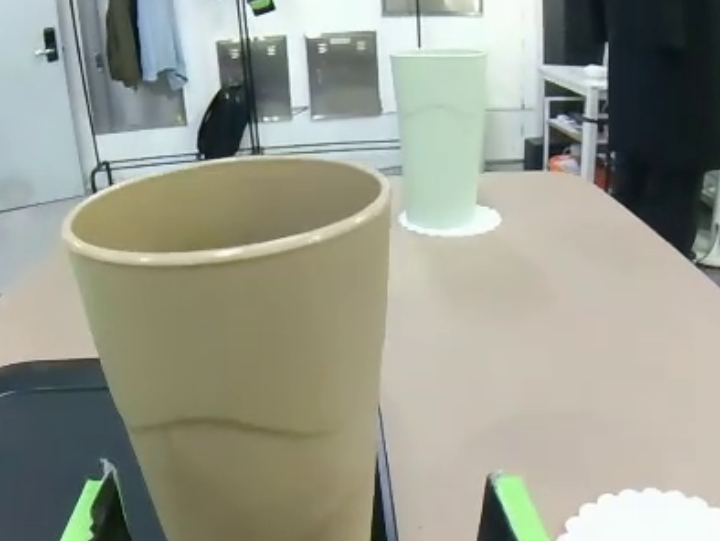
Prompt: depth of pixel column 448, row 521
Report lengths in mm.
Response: It's roughly 272 millimeters from the lens.

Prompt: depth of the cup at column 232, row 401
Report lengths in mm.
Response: It's roughly 145 millimeters from the lens.

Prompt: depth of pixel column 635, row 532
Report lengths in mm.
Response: It's roughly 256 millimeters from the lens.

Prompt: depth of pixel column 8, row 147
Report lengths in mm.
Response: It's roughly 3689 millimeters from the lens.

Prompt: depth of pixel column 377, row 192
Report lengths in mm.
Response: It's roughly 177 millimeters from the lens.

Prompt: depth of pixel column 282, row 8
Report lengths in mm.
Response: It's roughly 3615 millimeters from the lens.

